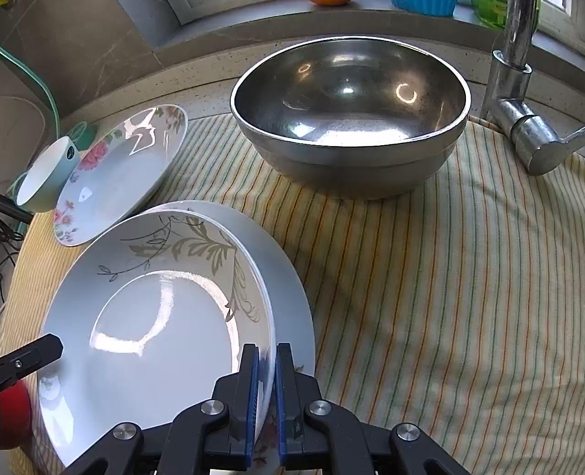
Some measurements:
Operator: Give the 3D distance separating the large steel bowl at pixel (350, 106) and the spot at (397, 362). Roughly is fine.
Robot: I'd say 17 centimetres.
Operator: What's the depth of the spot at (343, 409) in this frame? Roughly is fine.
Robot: It's about 7 centimetres away.
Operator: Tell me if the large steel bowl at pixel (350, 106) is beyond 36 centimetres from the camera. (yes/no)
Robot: no
